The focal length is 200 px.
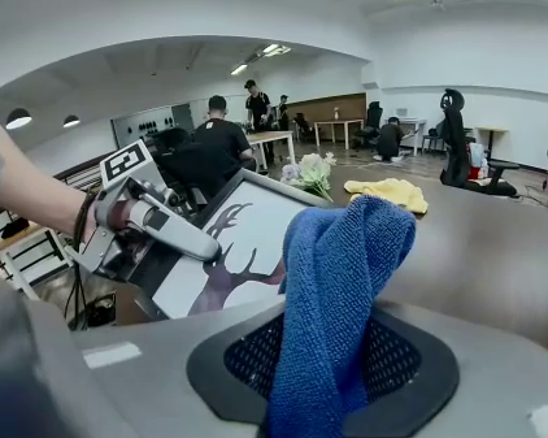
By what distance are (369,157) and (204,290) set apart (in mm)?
3904

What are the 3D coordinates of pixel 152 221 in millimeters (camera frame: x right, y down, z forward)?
(-124, 4, 196)

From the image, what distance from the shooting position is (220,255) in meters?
0.198

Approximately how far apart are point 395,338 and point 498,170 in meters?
1.627

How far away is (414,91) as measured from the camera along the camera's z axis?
2.830 m

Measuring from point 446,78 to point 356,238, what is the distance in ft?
15.016

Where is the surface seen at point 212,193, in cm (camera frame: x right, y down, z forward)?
(-48.7, -19.7, 156.0)

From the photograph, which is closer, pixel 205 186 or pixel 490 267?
pixel 490 267

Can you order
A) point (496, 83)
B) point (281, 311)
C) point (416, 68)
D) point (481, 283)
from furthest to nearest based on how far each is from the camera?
point (416, 68), point (496, 83), point (481, 283), point (281, 311)

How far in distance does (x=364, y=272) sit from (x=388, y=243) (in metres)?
0.019

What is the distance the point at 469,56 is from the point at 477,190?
3360 millimetres

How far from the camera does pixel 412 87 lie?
9.348 ft

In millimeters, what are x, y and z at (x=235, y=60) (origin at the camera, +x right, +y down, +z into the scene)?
(-1381, -4546, 4854)

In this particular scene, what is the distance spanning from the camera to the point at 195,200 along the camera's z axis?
1.631 metres

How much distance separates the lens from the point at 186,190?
1575 millimetres

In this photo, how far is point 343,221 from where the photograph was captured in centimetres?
8.3

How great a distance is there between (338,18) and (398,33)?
54.72 inches

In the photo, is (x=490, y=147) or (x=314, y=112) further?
(x=314, y=112)

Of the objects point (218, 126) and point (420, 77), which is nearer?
point (218, 126)

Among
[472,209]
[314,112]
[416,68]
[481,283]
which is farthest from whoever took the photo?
[314,112]

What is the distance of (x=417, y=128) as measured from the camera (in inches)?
114.78

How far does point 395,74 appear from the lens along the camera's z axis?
300.4cm

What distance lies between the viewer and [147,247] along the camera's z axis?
23.2 centimetres
